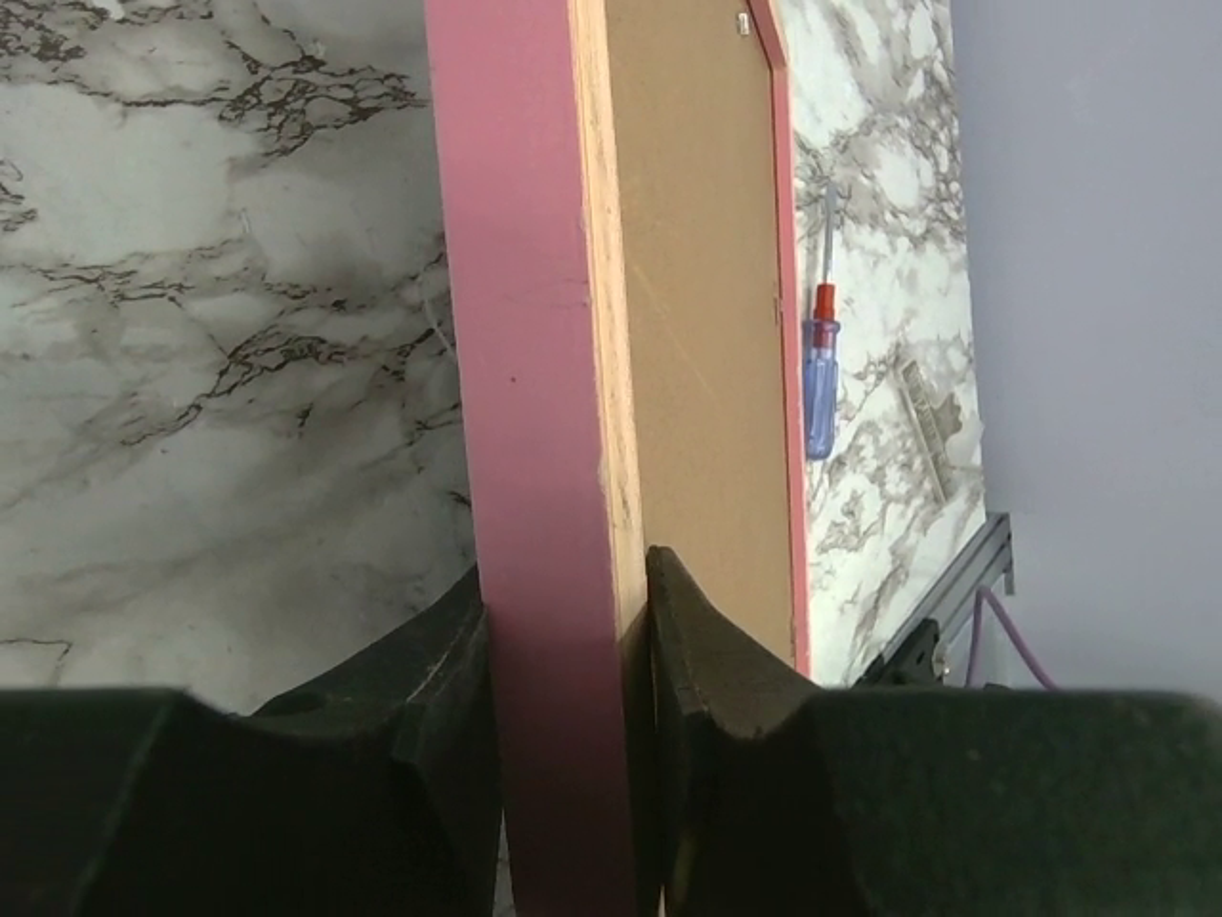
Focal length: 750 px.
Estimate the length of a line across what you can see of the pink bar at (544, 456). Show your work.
True span ≈ 1.9 cm
Edges: (470, 463), (601, 452)
Span in the image = √((601 − 470)² + (463 − 452)²) = 131 px
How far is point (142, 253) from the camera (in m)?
0.191
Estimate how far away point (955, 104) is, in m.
0.630
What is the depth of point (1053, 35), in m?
0.592
